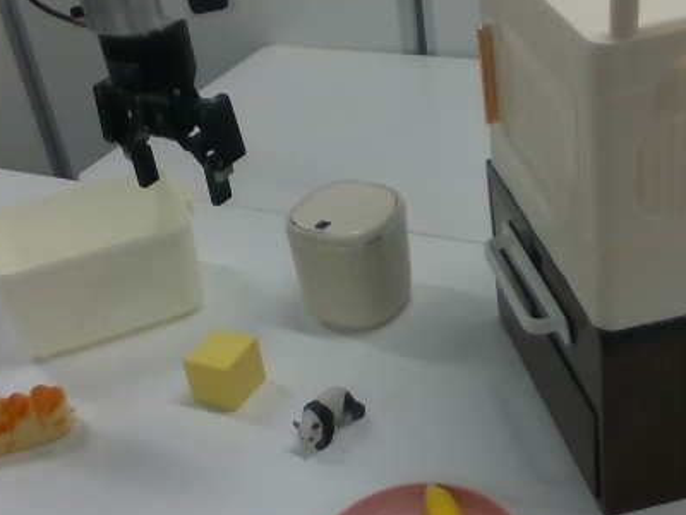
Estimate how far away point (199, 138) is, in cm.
91.7
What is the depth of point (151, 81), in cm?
87.4
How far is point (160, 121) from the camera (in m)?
0.908
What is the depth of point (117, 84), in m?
0.886
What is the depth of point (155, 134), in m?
0.936
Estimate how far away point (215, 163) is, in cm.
91.8
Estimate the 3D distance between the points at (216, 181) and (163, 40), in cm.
13.3
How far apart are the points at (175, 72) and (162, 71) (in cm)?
1.3
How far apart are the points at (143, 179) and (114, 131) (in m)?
0.052
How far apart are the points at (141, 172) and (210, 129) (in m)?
0.126
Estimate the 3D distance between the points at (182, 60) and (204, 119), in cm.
5.2
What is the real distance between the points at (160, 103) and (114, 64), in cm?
5.4
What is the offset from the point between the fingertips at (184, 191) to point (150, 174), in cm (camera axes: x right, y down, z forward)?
-3.6, -1.8, 1.8
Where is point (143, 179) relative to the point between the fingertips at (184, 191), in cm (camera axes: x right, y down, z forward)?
-4.1, -1.2, 1.2
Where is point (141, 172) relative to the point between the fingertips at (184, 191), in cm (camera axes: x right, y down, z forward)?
-4.2, -1.9, 0.8
